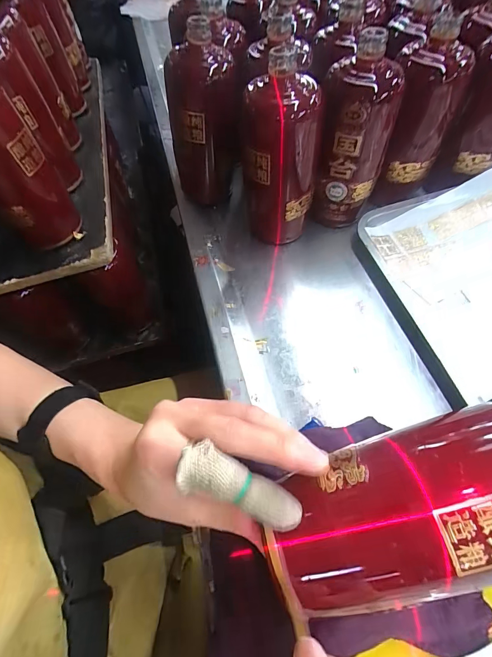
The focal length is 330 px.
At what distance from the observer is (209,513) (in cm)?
20.5

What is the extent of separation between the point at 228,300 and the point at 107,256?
0.518ft

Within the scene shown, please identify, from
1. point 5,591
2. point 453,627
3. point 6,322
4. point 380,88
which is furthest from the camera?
point 6,322

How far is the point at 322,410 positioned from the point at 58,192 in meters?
0.384

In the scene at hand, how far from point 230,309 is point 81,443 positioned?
0.198 m

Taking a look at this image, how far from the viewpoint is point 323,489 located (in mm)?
186

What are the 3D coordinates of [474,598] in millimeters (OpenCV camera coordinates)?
(154, 181, 222)

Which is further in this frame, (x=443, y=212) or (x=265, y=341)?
(x=443, y=212)

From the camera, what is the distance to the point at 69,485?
12.20 inches

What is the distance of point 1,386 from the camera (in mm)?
290

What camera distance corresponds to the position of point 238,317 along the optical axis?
376 millimetres

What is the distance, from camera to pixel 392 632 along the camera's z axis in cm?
20.2

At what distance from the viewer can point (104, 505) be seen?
315 millimetres

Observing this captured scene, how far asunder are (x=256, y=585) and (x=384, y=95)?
432mm

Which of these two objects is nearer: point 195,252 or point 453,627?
point 453,627

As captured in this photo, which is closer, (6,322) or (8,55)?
(8,55)

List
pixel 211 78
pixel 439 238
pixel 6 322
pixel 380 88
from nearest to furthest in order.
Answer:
pixel 380 88, pixel 211 78, pixel 439 238, pixel 6 322

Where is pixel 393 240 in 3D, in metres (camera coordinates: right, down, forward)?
(0.187, -0.111, 0.418)

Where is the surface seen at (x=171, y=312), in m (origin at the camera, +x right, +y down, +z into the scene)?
(-0.156, -0.033, 0.695)

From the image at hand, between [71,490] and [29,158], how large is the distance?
1.060ft

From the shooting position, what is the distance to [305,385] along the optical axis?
329mm

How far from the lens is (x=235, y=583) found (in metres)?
0.220

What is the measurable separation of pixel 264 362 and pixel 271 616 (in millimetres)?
201
